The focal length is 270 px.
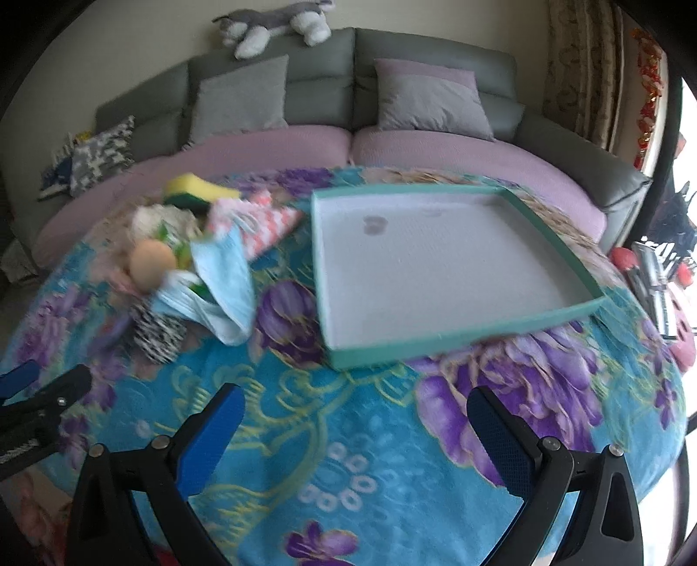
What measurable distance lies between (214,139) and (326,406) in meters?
0.97

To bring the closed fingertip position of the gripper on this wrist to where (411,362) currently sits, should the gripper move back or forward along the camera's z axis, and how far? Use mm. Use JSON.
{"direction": "forward", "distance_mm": 63}

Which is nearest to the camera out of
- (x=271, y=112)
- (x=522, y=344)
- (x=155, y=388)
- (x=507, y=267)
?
(x=155, y=388)

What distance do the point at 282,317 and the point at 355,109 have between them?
1016mm

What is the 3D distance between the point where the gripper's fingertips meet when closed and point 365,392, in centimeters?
5.1

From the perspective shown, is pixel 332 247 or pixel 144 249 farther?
pixel 332 247

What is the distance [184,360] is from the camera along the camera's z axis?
0.19 m

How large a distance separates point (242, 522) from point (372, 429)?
0.341 ft

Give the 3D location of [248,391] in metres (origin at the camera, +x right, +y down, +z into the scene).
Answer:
(-0.075, 0.060, 0.175)

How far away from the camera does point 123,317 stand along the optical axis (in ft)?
0.54

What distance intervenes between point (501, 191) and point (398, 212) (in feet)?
0.58

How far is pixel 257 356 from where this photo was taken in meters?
0.20

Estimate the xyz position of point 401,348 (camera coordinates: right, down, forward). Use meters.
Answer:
(0.033, 0.027, 0.178)

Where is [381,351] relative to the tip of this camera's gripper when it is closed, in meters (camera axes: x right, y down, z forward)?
(0.018, -0.008, 0.047)

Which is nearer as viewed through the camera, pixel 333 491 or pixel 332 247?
pixel 333 491

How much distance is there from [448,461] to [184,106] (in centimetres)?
150.1

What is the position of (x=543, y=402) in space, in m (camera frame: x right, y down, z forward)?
(0.146, 0.073, 0.159)

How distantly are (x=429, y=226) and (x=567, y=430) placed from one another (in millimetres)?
262

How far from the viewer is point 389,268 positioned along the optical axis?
255 mm

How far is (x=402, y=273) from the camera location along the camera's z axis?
0.823 feet

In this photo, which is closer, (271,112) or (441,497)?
(441,497)

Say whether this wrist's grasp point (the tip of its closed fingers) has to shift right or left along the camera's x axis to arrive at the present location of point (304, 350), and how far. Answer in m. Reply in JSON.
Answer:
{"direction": "left", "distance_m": 0.038}

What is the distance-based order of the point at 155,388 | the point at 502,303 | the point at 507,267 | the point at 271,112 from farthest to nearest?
the point at 271,112
the point at 507,267
the point at 502,303
the point at 155,388

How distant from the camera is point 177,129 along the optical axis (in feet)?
2.70

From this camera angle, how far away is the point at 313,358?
0.20 meters

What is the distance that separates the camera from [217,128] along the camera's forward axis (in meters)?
0.71

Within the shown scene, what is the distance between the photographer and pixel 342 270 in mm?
255
